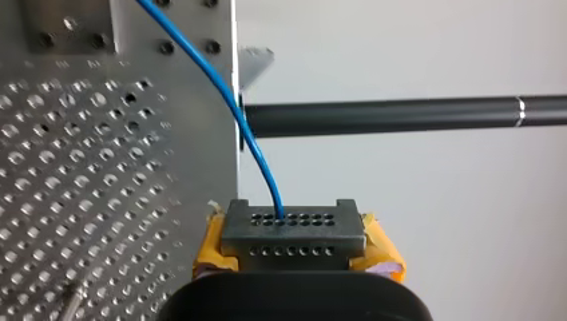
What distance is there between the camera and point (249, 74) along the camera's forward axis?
29.9 cm

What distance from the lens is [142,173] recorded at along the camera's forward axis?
30.1cm

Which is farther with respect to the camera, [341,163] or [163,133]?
[341,163]

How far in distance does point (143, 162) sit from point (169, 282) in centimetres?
10.9

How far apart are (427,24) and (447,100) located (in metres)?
0.087

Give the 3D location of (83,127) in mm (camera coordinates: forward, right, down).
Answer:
(282, -141, -31)

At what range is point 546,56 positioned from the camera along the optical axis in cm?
42.1

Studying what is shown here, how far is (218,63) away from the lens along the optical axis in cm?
27.9

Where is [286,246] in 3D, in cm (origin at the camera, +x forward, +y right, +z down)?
(11.4, 0.0, 2.1)

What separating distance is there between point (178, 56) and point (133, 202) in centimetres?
11.6

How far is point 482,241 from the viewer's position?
50.1 cm

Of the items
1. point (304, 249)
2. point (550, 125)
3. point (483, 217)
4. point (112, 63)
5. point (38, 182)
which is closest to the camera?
point (304, 249)

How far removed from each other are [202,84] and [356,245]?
8.04 inches

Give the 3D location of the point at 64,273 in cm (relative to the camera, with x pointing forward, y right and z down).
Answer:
(32.0, -17.5, 8.1)

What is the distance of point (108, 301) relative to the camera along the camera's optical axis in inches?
13.24

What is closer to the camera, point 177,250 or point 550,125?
point 177,250

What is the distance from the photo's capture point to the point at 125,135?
28.8cm

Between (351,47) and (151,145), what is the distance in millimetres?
212

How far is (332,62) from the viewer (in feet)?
1.283

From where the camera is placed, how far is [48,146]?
0.928ft

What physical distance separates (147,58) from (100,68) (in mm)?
31

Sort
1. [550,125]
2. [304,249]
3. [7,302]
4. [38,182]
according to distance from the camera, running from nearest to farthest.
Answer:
[304,249]
[38,182]
[7,302]
[550,125]

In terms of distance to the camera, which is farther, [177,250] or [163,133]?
[177,250]
